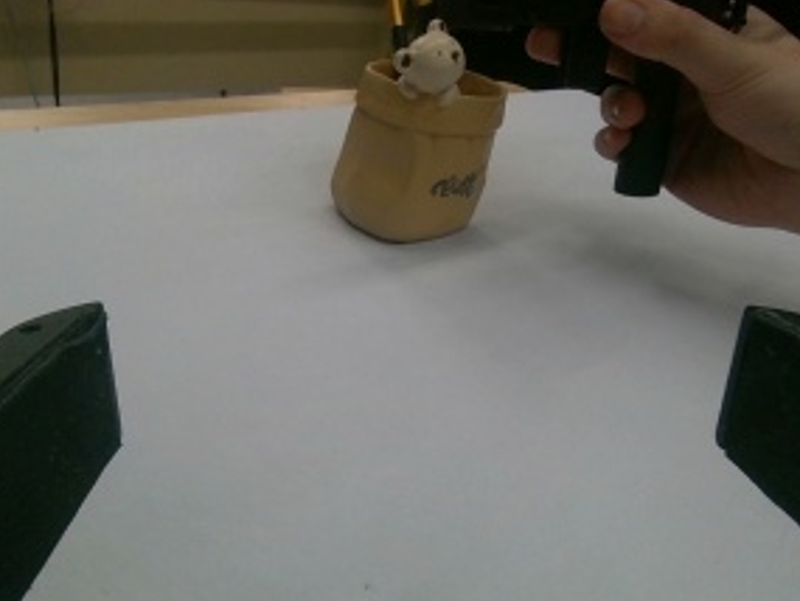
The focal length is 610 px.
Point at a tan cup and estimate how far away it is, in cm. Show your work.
Location: (408, 172)
Edges: (392, 238), (430, 98)
Apparent span = √((430 - 392)² + (238 - 98)²) = 145 px
Physical span ≈ 7.1 cm
Distance from the camera = focal length · physical span / apparent span = 610 · 7.1 / 145 = 29.9 cm
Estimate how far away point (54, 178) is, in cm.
32.3
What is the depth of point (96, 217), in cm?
29.5
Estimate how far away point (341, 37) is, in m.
1.86
